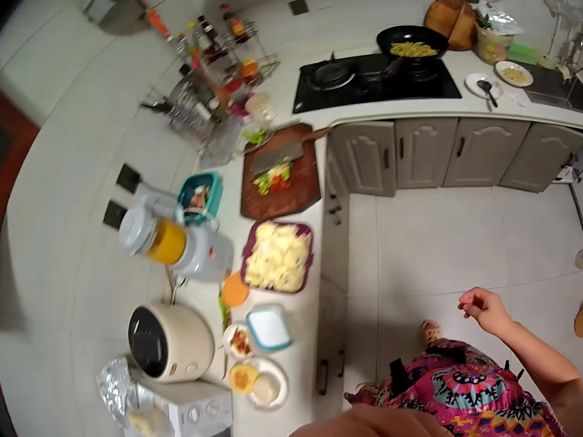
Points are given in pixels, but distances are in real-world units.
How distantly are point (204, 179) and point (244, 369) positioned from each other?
76.1cm

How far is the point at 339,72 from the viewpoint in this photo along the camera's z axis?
1.01 meters

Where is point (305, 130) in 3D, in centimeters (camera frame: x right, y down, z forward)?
(4.8, -35.0, 94.1)

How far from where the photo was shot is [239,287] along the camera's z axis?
0.74 m

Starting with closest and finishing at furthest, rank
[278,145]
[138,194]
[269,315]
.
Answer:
1. [269,315]
2. [138,194]
3. [278,145]

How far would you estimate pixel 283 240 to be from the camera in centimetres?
70.7

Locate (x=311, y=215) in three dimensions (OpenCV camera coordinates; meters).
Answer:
(0.062, -0.010, 0.766)

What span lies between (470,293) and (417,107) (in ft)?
2.48

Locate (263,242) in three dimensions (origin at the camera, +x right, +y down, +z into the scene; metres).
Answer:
(-0.083, 0.071, 0.725)

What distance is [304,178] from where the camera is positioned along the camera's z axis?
81.5 centimetres

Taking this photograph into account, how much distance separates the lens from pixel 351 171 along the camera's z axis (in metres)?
1.25

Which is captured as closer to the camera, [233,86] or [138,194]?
[138,194]

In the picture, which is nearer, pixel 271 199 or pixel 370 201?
pixel 271 199

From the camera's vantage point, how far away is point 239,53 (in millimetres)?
1180

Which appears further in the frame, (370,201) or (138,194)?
(370,201)

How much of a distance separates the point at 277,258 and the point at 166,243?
0.32m

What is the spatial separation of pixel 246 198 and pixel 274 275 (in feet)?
1.07

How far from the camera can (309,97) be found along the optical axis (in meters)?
1.04

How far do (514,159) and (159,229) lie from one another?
170.6 centimetres

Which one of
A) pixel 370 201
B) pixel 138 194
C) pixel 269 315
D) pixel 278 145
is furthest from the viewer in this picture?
pixel 370 201

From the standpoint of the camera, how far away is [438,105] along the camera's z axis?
777 mm

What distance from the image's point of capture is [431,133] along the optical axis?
0.94 metres

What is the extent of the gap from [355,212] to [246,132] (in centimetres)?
81.5
